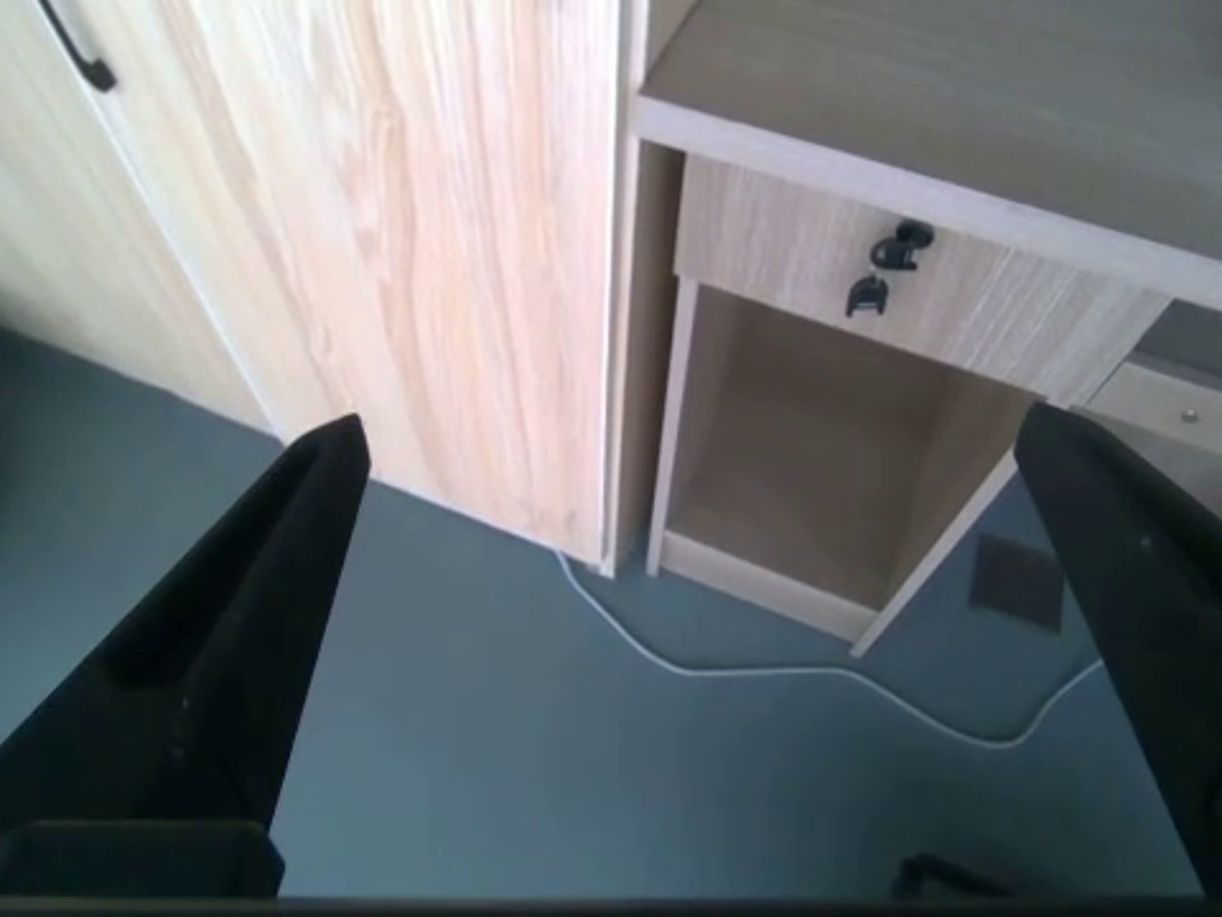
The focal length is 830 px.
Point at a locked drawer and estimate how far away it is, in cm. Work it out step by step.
Pixel: (986, 306)
Edges: (680, 215), (1124, 353)
Apparent size = √((1124 − 680)² + (353 − 215)²) = 465 px
Real size ≈ 28.7 cm
Depth = focal length × real size ÷ apparent size = 830 × 28.7 ÷ 465 = 51.2 cm
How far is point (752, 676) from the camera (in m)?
1.045
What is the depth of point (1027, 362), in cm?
53.7
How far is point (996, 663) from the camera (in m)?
1.066
